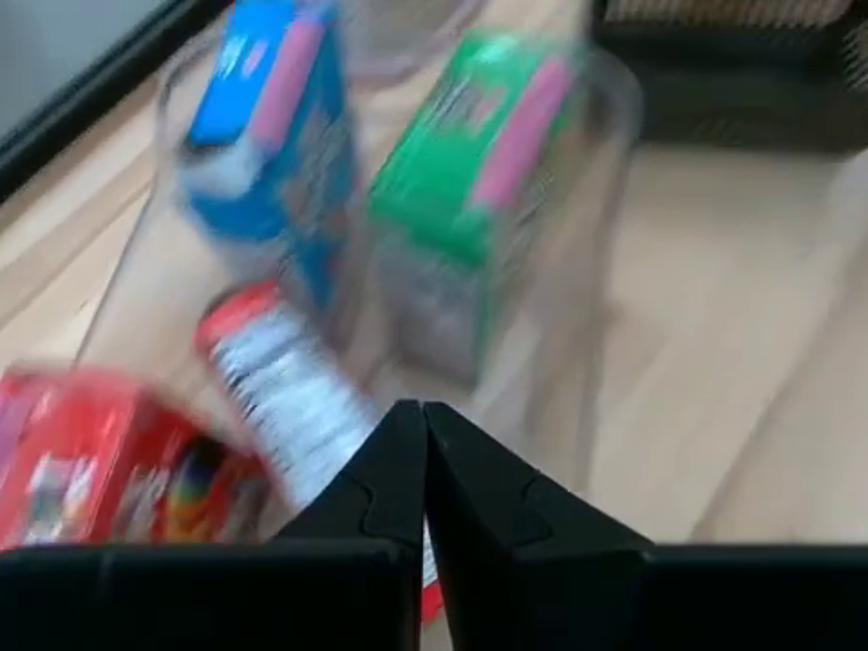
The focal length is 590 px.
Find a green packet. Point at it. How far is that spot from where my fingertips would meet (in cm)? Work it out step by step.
Where the fingertips would meet: at (424, 432), depth ≈ 11.0 cm
Green packet: at (460, 183), depth ≈ 15.9 cm
Forward = object depth - fingertip depth = 15.9 - 11.0 = 4.9 cm
Right of the fingertips ≈ 1.4 cm
Down from the fingertips ≈ -5.9 cm
Total distance = sqrt(forward^2 + right^2 + down^2) = sqrt(4.9^2 + 1.4^2 + (-5.9)^2) = 7.8 cm
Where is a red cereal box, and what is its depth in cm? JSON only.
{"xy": [94, 469], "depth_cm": 14.4}
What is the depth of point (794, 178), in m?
0.292
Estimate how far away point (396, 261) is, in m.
0.186
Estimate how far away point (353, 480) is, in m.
0.073
